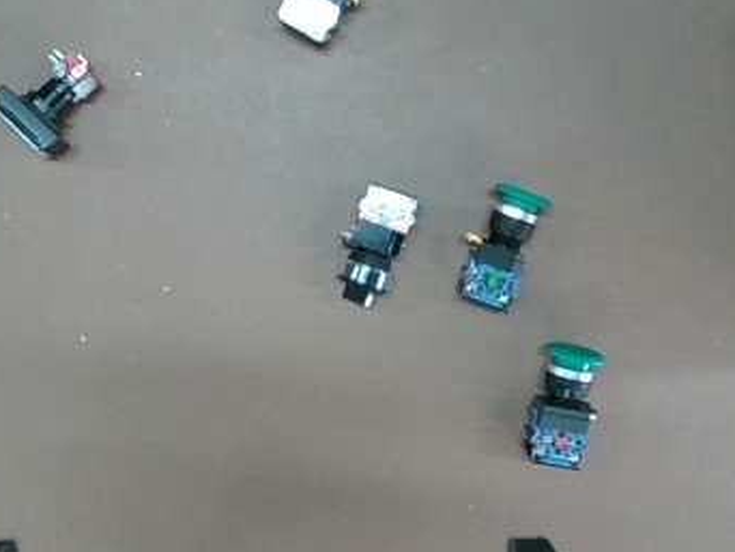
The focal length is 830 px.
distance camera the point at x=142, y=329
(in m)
The depth is 0.562 m.
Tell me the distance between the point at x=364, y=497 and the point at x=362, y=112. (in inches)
My estimate is 10.3 in.
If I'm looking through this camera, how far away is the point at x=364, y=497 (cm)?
57.5 cm, roughly.
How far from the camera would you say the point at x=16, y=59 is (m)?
Approximately 0.544 m.
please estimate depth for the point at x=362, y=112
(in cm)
I'd estimate 55.3 cm.
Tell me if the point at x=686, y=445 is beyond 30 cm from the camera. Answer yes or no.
yes
